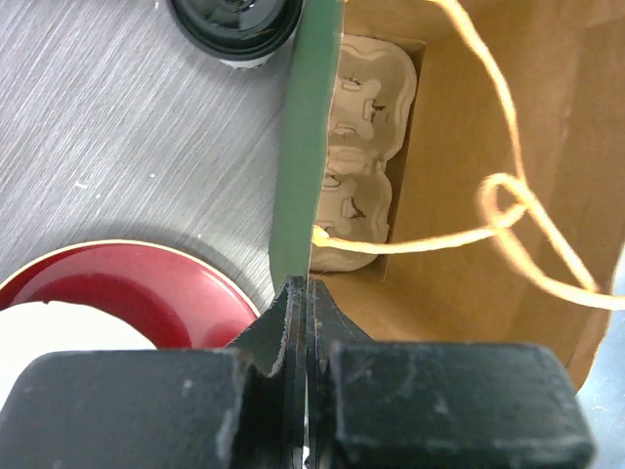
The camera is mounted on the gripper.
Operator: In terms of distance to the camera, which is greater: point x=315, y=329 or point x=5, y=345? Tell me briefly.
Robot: Point x=5, y=345 sits farther back.
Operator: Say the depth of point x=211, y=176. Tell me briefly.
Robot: 37.4 cm or so.
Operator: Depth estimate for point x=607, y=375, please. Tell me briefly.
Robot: About 48.2 cm.
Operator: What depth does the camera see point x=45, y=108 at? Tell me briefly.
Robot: Point x=45, y=108 sits about 34.4 cm away.
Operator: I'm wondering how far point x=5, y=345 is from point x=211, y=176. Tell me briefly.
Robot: They're about 24.2 cm apart.
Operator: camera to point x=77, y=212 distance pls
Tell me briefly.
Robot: Close to 36.6 cm.
